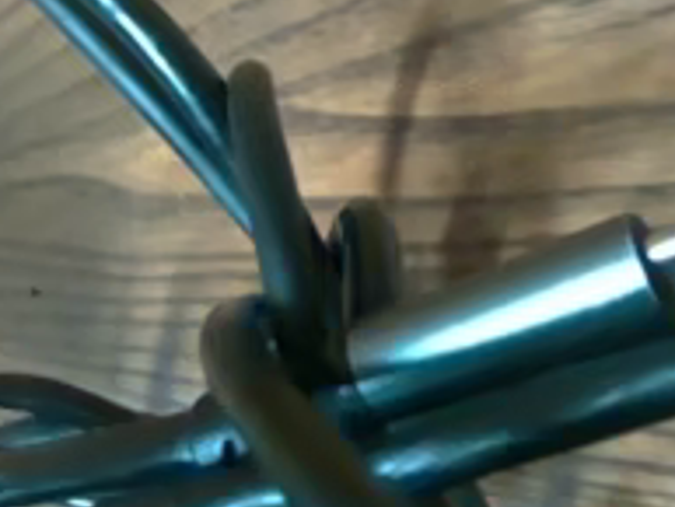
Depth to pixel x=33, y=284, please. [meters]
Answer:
around 0.250 metres
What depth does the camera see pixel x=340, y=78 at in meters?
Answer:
around 0.155 metres
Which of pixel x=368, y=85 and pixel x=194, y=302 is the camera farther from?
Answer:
pixel x=194, y=302
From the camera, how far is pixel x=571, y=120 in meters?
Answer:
around 0.130 metres
